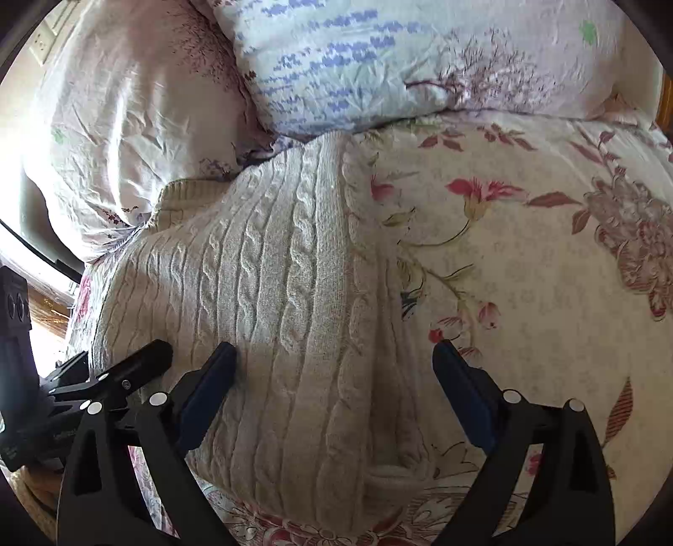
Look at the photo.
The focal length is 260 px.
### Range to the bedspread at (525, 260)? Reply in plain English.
Maybe 11.8 centimeters.

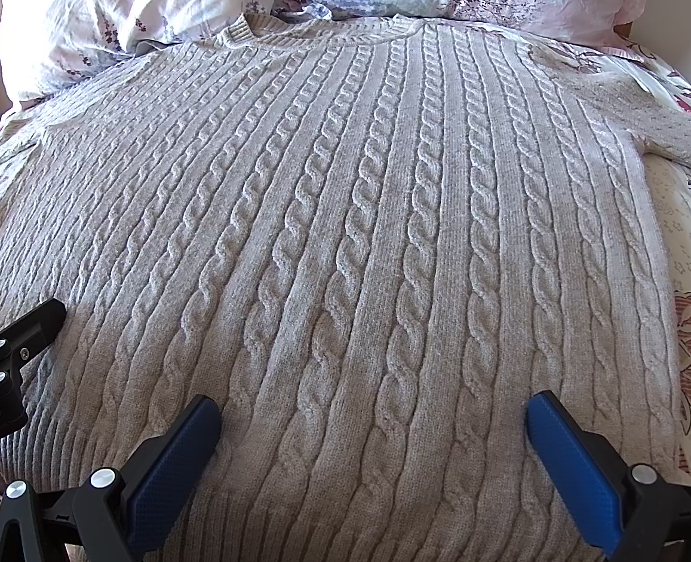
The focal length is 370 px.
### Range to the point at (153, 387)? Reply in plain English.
Maybe 10.9 centimeters.

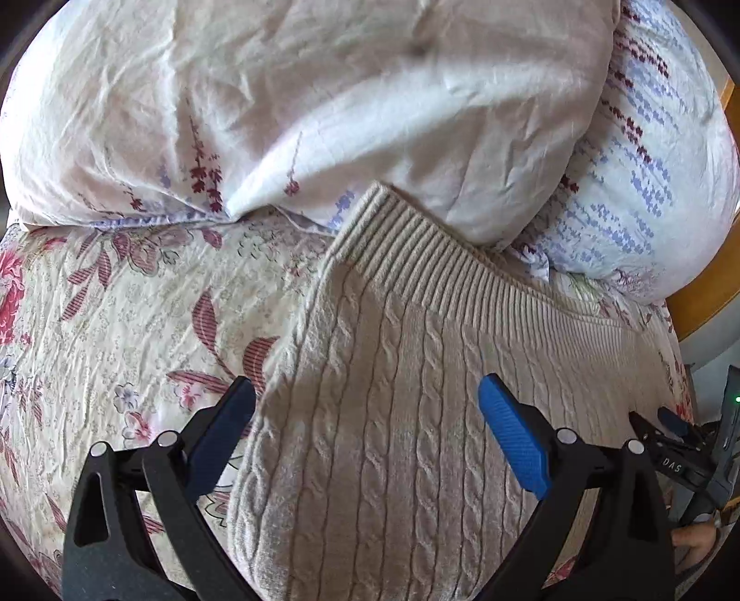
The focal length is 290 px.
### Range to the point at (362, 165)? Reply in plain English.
Maybe 12.9 centimeters.

